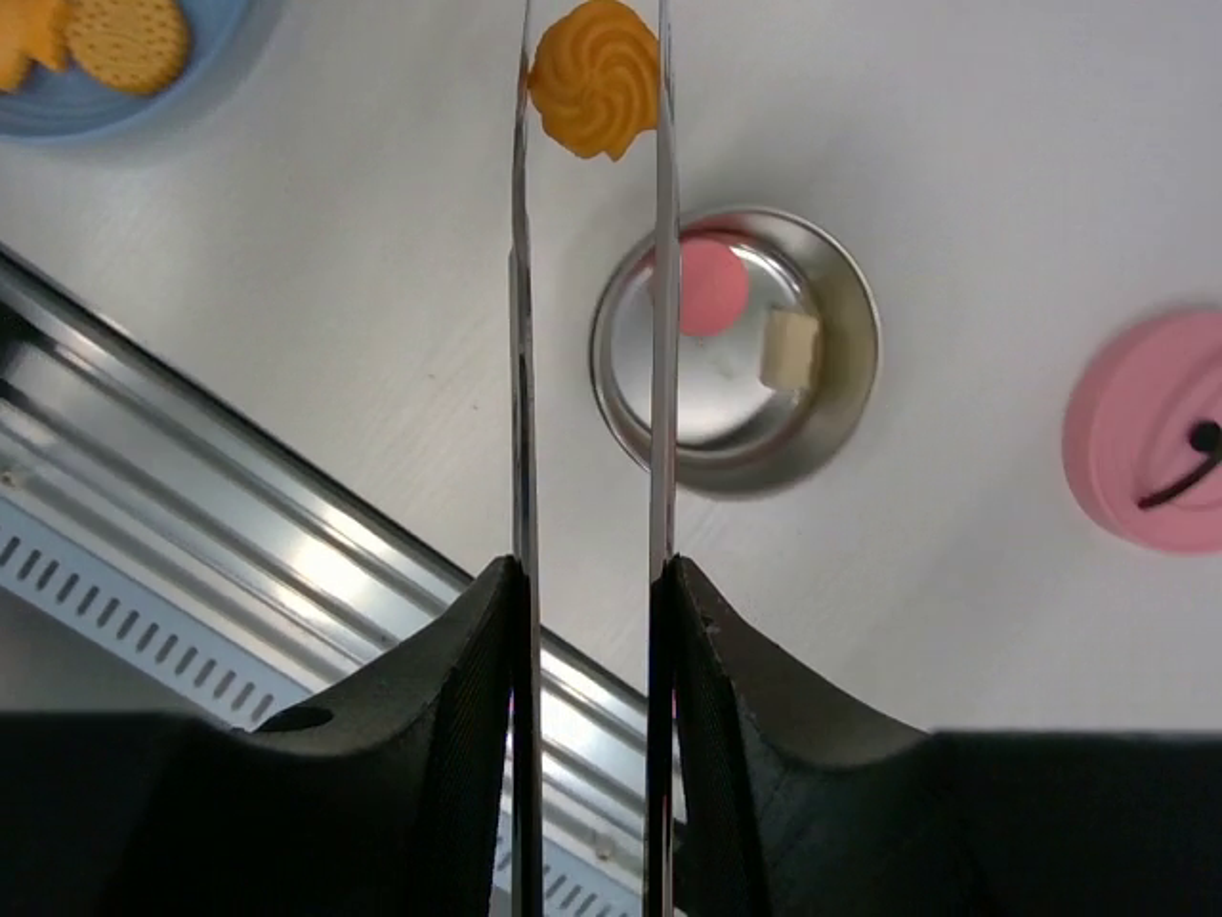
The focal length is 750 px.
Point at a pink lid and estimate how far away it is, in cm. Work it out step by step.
Position in the image: (1152, 386)
Edge pixels: (1142, 323), (1142, 543)
Size in the image = 543 - 323 = 220 px
True size ≈ 11.0 cm
Depth = focal length * true size / size in the image = 750 * 11.0 / 220 = 37.5 cm
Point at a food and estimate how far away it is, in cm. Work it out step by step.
Position in the image: (596, 58)
Edge pixels: (529, 80), (657, 80)
Size in the image = 657 - 529 = 128 px
True size ≈ 3.4 cm
Depth = focal length * true size / size in the image = 750 * 3.4 / 128 = 19.9 cm
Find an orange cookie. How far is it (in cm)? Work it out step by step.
Position in the image: (128, 42)
Edge pixels: (69, 47), (189, 47)
Size in the image = 189 - 69 = 120 px
True size ≈ 4.7 cm
Depth = focal length * true size / size in the image = 750 * 4.7 / 120 = 29.4 cm
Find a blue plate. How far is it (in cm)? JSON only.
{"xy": [58, 106], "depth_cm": 31.8}
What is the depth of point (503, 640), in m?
0.107
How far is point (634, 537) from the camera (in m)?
0.378
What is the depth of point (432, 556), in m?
0.375
